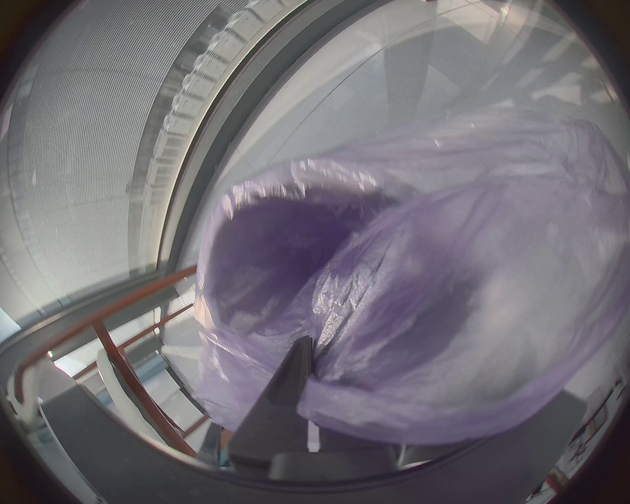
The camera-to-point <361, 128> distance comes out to 260 mm.
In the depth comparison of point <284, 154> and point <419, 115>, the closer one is point <419, 115>.
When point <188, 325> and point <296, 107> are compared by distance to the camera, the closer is point <296, 107>.
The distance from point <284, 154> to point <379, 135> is 195 mm.
